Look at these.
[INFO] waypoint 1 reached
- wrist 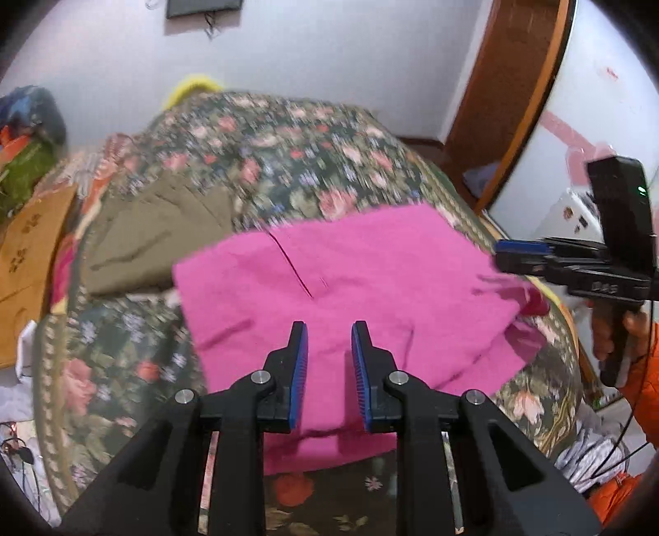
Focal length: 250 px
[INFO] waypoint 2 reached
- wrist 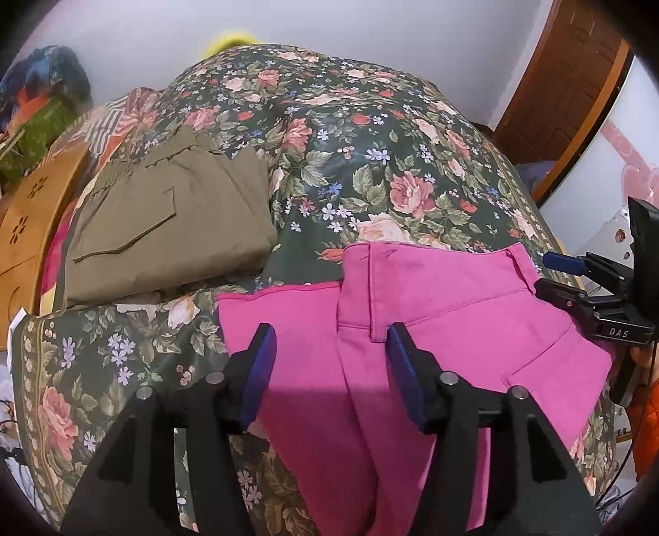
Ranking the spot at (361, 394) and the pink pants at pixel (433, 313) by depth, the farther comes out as the pink pants at pixel (433, 313).
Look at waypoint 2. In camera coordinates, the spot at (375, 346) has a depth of 116 mm.
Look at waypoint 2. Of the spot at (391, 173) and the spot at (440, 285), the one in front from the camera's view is the spot at (440, 285).
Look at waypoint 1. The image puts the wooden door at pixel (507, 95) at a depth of 1302 mm.
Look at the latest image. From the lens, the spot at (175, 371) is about 135 mm away.
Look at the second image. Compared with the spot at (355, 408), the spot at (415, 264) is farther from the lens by 50 mm.
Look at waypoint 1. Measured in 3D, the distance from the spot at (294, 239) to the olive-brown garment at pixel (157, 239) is 171 mm.
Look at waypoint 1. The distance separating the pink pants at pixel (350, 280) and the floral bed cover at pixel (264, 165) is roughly 256 mm.
